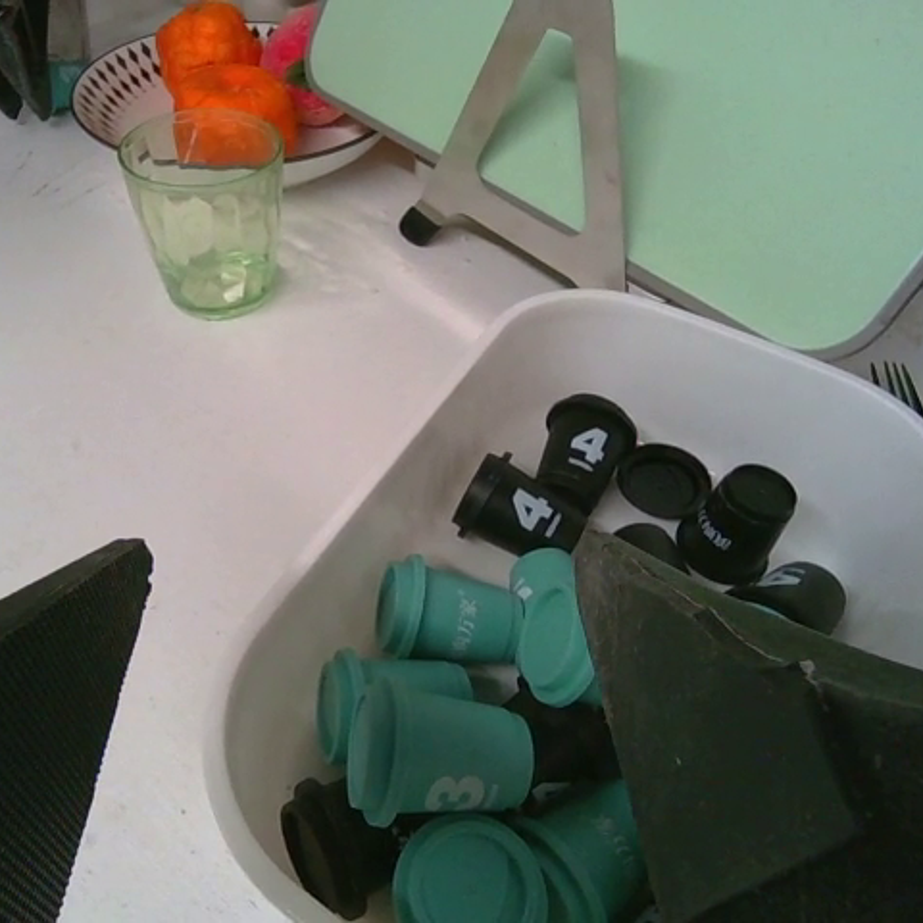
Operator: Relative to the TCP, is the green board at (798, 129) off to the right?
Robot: yes
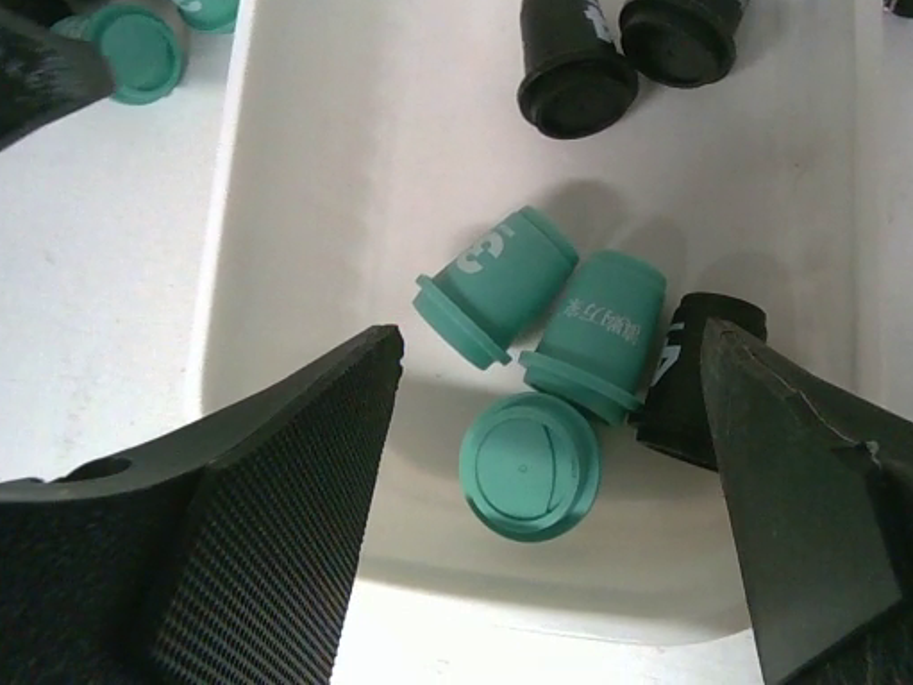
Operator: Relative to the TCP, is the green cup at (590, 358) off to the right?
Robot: yes
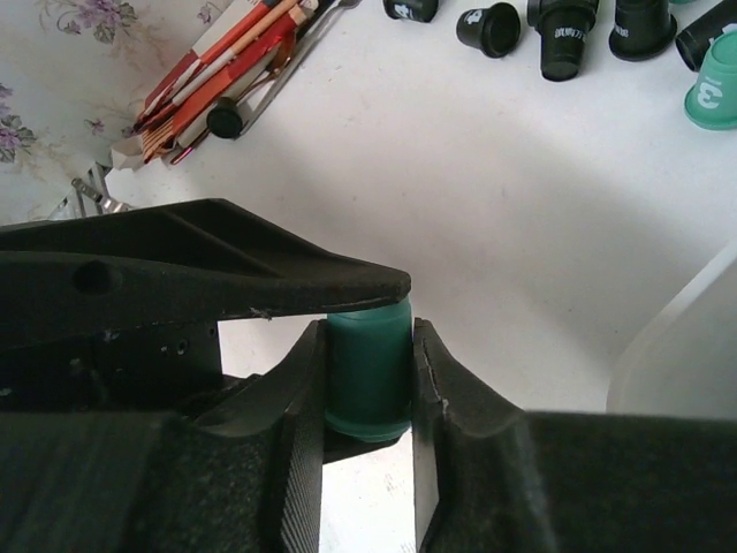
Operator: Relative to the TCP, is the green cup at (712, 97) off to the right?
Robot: yes
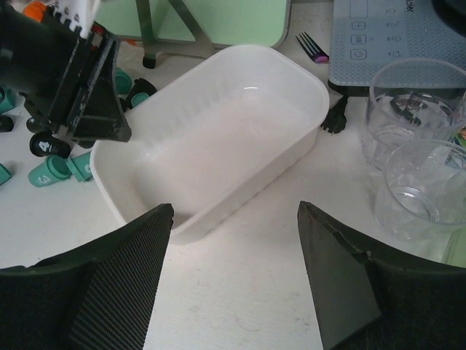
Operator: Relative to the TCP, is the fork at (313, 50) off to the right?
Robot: yes
